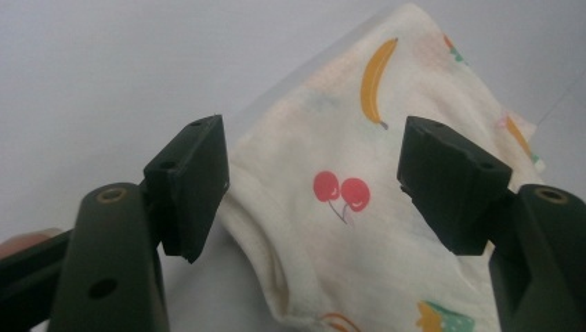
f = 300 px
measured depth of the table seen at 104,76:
140 millimeters
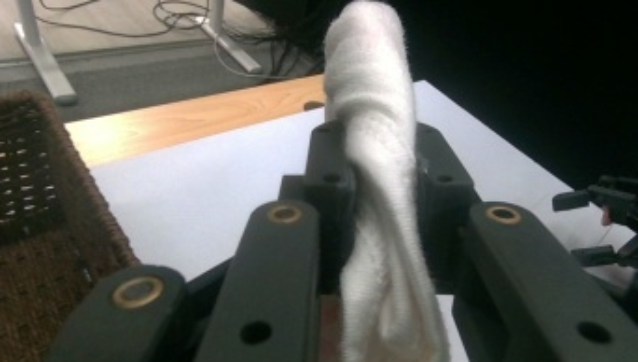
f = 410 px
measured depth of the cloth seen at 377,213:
92 millimeters
